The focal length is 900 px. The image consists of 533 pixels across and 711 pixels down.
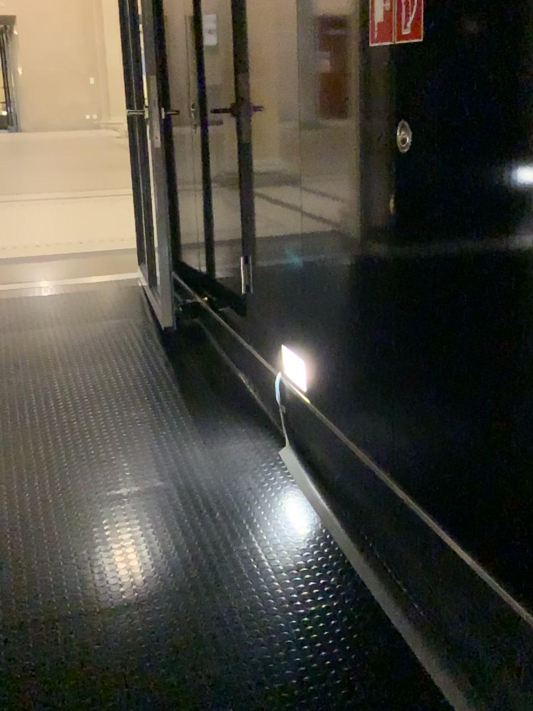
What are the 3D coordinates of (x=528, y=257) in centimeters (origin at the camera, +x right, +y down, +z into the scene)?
(50, -19, 169)

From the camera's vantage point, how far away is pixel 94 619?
2433mm

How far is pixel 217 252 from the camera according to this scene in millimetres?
4587

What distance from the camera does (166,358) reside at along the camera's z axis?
4.34 m

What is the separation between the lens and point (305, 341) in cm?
330

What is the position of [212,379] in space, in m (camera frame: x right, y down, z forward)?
(-0.24, 0.11, 4.03)

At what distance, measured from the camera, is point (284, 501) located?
301 centimetres

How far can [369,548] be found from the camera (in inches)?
107

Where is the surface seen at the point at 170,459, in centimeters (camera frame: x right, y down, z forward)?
(-35, 38, 329)

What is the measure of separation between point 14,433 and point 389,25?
2190mm

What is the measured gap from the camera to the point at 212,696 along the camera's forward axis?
216 centimetres

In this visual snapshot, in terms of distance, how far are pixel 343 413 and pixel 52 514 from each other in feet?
3.25

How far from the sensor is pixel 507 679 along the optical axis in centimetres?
204

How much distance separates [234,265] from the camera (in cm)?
450
